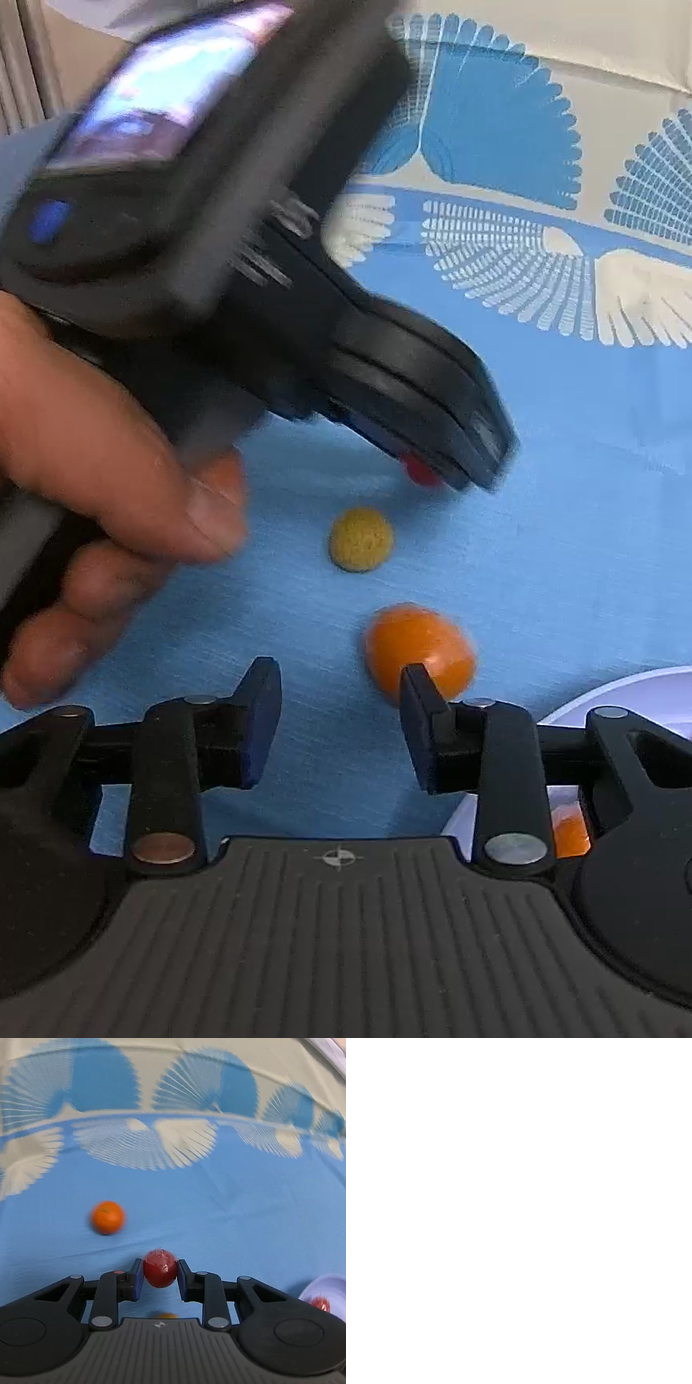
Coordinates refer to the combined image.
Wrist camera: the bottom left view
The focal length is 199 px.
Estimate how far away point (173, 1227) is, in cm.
23.9
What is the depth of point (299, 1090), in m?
0.40
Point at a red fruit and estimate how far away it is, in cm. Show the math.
Location: (160, 1271)
Edge pixels: (160, 1248), (160, 1288)
Span in pixels = 1288 - 1248 = 40 px
True span ≈ 2.9 cm
Depth = focal length * true span / span in pixels = 199 * 2.9 / 40 = 14.4 cm
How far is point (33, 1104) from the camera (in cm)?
25.2
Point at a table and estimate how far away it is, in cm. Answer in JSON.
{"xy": [247, 1224], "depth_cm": 25.0}
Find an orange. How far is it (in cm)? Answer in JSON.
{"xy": [107, 1217], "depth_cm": 20.9}
